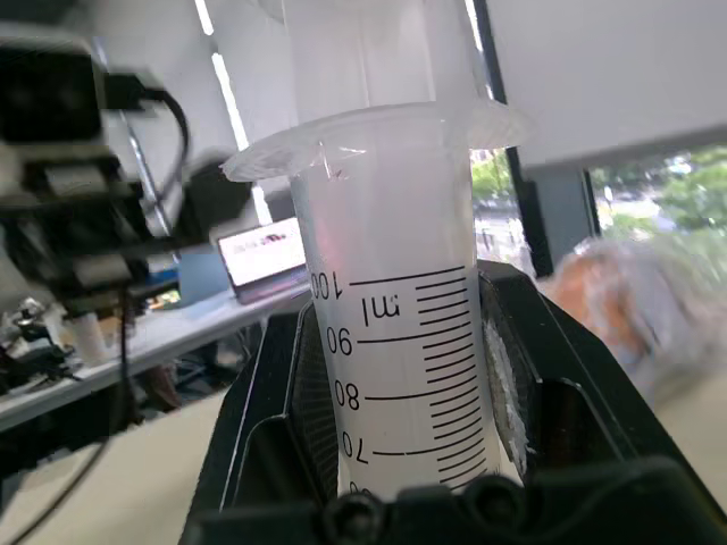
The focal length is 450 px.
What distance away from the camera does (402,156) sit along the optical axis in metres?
0.075

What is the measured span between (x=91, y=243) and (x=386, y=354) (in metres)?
0.148

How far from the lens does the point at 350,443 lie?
0.276 feet

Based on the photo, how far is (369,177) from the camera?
0.247 ft

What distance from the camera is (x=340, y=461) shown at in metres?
0.086

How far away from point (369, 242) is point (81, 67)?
0.174 meters

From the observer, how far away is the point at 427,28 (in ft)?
0.254

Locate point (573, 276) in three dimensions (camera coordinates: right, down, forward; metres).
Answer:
(0.182, 0.003, 0.376)

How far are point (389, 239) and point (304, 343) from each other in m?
0.024

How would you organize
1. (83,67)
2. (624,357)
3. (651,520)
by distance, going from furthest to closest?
(624,357) > (83,67) > (651,520)

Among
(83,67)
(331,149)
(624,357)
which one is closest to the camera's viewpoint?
(331,149)

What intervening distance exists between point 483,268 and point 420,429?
0.033 meters

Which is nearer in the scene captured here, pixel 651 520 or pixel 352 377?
pixel 651 520

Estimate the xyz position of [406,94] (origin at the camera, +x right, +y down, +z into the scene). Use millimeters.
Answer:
(8, -31, 77)

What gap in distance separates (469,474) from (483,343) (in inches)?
0.97

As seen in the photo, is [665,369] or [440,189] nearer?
[440,189]

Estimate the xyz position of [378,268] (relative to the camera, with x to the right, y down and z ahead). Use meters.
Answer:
(0.004, -0.001, 0.076)

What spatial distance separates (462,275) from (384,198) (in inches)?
0.78

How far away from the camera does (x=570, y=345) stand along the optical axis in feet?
0.216

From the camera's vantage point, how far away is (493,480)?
0.058 meters

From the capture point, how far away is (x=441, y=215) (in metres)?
0.077

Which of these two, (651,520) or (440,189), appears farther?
(440,189)

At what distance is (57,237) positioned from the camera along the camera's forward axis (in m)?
0.168
